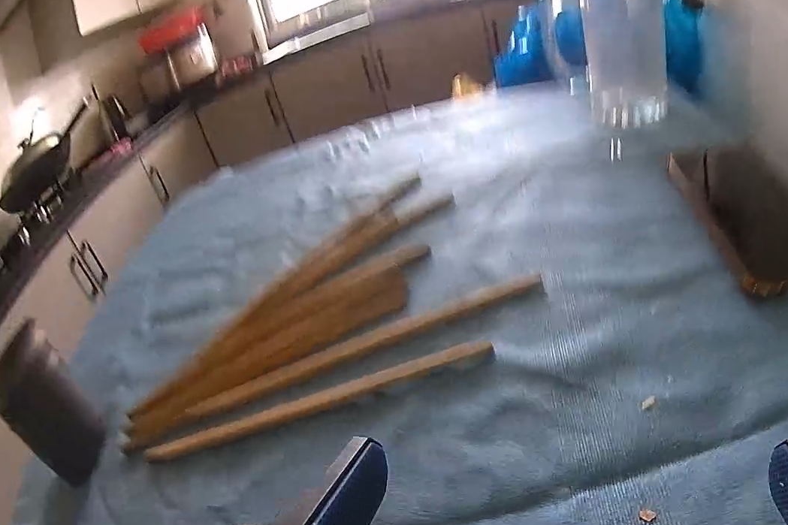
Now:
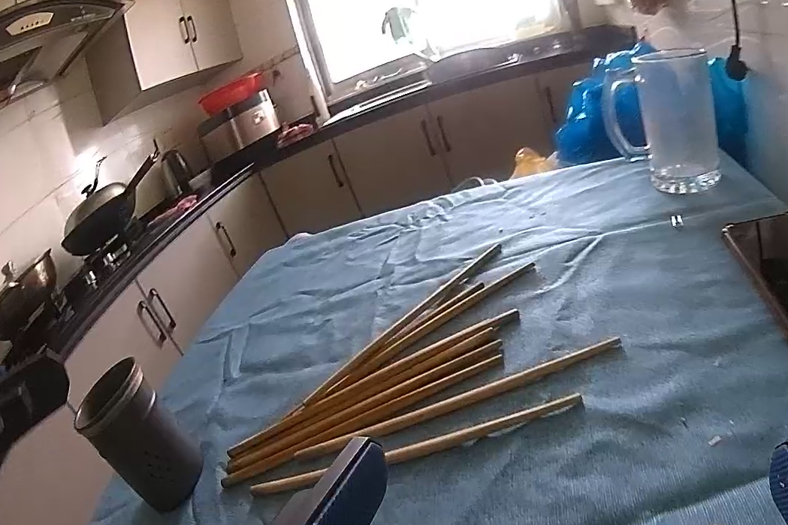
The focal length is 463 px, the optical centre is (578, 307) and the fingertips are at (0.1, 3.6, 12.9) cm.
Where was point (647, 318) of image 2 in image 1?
[575, 255]
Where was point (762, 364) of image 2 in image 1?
[707, 313]
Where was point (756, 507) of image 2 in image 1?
[699, 488]
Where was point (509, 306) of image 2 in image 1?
[421, 243]
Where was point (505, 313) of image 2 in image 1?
[415, 250]
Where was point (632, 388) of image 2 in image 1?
[551, 336]
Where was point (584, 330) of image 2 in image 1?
[501, 268]
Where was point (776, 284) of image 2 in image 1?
[726, 223]
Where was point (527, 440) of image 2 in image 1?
[426, 397]
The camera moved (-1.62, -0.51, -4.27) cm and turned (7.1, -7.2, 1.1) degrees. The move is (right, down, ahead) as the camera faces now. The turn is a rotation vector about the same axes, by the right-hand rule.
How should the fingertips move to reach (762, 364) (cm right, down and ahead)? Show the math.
Match in image 1: (707, 313)
Lens distortion: too large to triangulate
Depth by eye ≈ 26.6 cm
Right of the camera ≈ 11.2 cm
Down from the camera ≈ 3.5 cm
Offset = (right, down, depth) − fingertips = (11.2, 3.5, 26.6) − (0.1, 3.6, 12.9) = (11.1, -0.1, 13.7) cm
Between the fingers? no
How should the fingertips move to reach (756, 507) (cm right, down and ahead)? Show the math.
Match in image 1: (699, 488)
Lens distortion: too large to triangulate
Depth by eye ≈ 19.2 cm
Right of the camera ≈ 8.4 cm
Down from the camera ≈ 9.4 cm
Offset = (right, down, depth) − fingertips = (8.4, 9.4, 19.2) − (0.1, 3.6, 12.9) = (8.3, 5.8, 6.3) cm
Between the fingers? no
